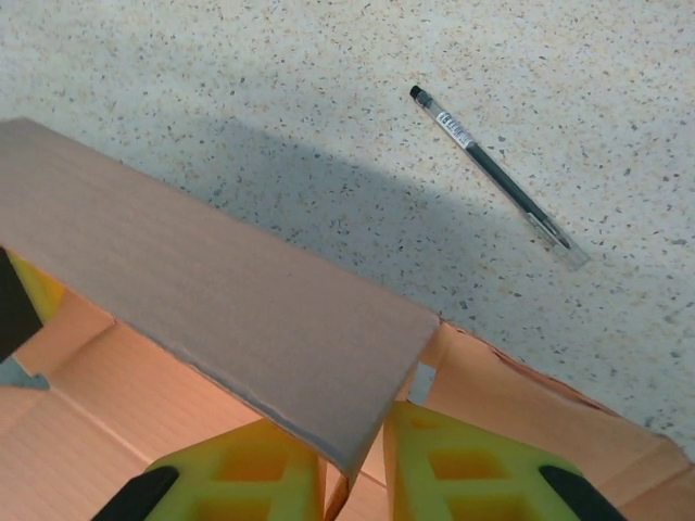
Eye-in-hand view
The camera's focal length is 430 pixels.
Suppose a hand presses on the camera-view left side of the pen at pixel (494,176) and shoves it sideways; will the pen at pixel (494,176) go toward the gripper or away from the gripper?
away from the gripper

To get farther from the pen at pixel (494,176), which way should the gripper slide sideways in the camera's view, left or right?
left

